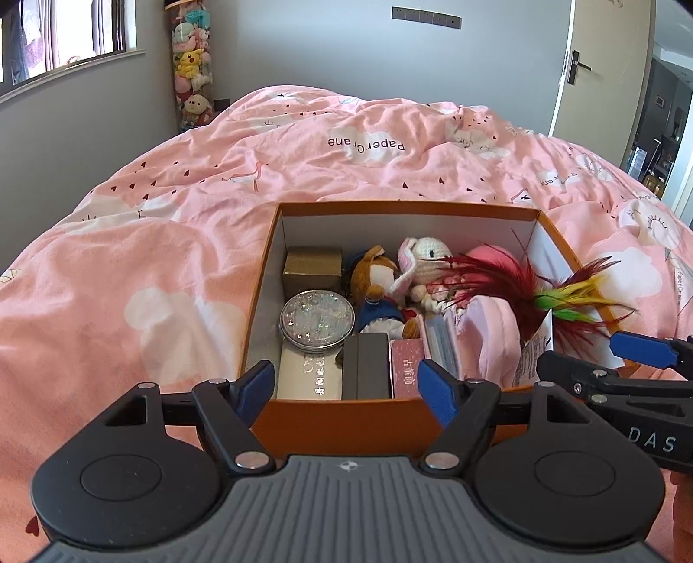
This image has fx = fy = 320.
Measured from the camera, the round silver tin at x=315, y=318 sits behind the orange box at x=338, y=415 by 12.8 cm.
